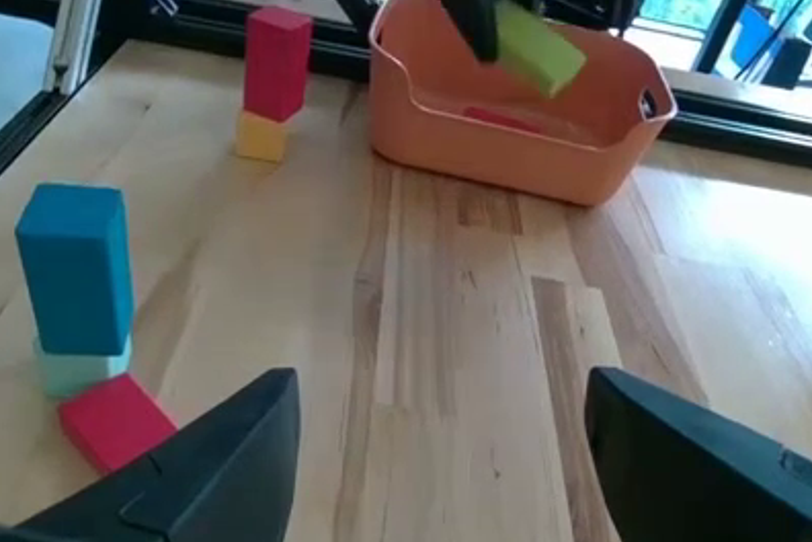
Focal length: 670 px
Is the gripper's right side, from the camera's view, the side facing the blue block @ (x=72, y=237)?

no

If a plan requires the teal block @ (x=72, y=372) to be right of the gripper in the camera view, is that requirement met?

no

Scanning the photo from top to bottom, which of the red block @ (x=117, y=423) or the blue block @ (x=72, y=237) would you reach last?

the red block

